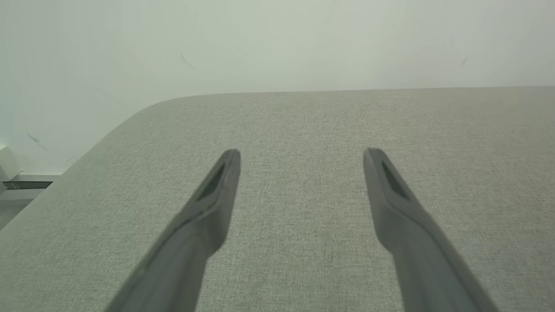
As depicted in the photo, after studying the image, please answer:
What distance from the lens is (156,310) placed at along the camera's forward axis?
2.34 inches

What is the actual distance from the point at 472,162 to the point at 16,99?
0.987 m

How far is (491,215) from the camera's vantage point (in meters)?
0.236

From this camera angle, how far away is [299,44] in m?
0.626

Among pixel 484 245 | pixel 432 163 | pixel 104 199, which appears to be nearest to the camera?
pixel 484 245

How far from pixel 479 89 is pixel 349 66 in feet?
0.858

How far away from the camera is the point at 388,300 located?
19.9cm

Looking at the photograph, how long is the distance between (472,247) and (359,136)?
0.165 meters

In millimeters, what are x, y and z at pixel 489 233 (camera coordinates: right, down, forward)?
(163, 60, 224)

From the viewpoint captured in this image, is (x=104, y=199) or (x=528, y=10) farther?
(x=528, y=10)

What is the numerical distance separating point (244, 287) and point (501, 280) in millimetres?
177

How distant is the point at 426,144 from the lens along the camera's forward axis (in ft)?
1.042

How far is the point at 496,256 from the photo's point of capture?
8.28 inches

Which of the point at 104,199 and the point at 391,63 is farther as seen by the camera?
the point at 391,63

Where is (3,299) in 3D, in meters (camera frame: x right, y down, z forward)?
(-0.209, 0.110, 0.239)

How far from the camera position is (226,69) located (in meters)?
0.672

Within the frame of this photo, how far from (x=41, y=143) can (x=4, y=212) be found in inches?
7.74

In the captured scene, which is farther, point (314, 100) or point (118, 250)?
point (314, 100)

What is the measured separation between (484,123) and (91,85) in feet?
2.601

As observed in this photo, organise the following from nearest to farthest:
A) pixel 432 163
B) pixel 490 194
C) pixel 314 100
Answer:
pixel 490 194
pixel 432 163
pixel 314 100

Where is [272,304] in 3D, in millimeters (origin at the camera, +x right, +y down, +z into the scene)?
(-3, 100, 208)

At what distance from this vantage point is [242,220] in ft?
0.875

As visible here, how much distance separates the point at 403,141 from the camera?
328 millimetres
